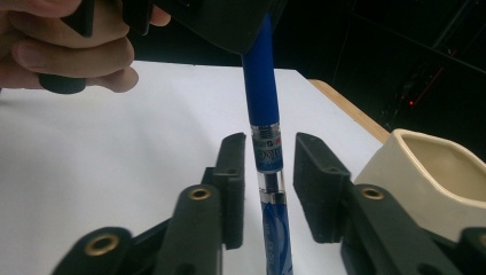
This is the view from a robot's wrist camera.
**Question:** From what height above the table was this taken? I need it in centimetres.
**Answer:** 19.1 cm.

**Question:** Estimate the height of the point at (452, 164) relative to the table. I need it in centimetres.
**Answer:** 9.5 cm.

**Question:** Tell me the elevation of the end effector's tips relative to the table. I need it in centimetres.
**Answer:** 12.3 cm.

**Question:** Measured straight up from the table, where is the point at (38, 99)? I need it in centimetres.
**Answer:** 0.0 cm.

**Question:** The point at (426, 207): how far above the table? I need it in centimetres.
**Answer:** 9.2 cm.

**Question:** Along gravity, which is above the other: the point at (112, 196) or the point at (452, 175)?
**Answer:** The point at (452, 175).

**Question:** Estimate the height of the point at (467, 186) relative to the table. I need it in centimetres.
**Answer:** 8.9 cm.

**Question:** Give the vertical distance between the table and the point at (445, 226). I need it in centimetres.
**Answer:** 8.4 cm.

